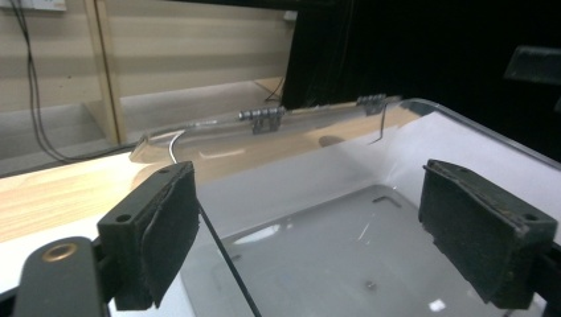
Comparing the spot at column 197, row 118 with the spot at column 106, row 77, the object at greater depth is the spot at column 197, row 118.
In this photo, of the spot at column 304, row 264 and the spot at column 404, row 218, the more distant one is the spot at column 404, row 218.
The range from the camera to the spot at column 172, row 272 is 8.0 centimeters.
The spot at column 237, row 77 has a depth from the camera of 158.9 centimeters.
